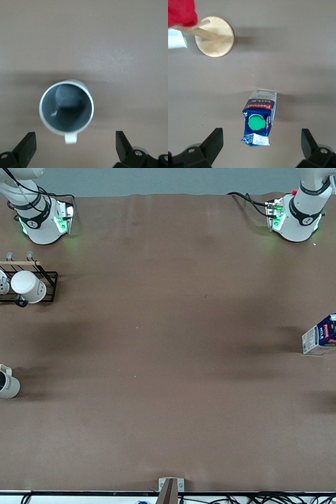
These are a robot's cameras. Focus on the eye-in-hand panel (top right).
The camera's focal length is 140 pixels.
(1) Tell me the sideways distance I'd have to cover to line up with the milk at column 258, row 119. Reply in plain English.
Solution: The left-right offset of the milk at column 258, row 119 with respect to the end effector is 1.6 centimeters left.
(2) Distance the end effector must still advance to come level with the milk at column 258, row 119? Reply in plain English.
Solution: The axial distance from the jaws to the milk at column 258, row 119 is 11.5 centimeters.
